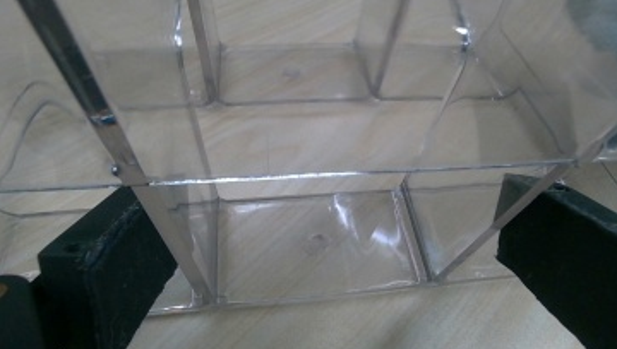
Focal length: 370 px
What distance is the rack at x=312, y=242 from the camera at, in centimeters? 14.8 centimeters
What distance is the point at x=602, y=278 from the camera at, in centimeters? 6.7 centimeters
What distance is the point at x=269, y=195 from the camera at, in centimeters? 16.0 centimeters
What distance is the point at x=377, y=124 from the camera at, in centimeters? 18.9 centimeters
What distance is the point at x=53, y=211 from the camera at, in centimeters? 14.7 centimeters
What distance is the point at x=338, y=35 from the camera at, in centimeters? 23.2 centimeters
